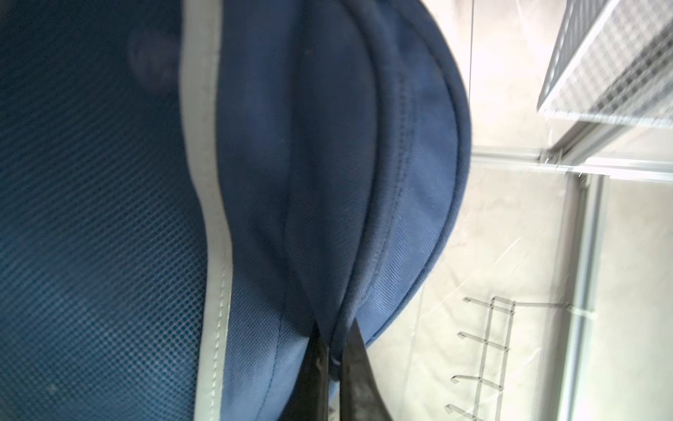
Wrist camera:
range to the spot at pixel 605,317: 47cm
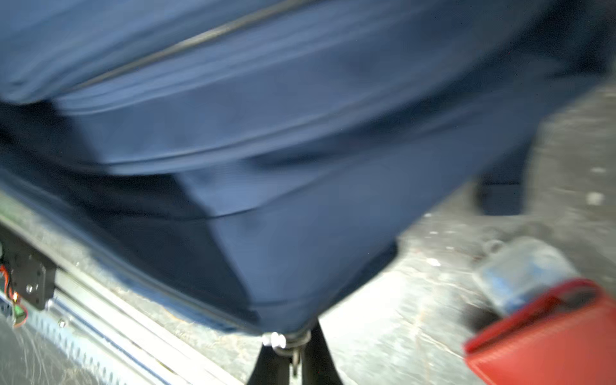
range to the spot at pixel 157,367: 24cm
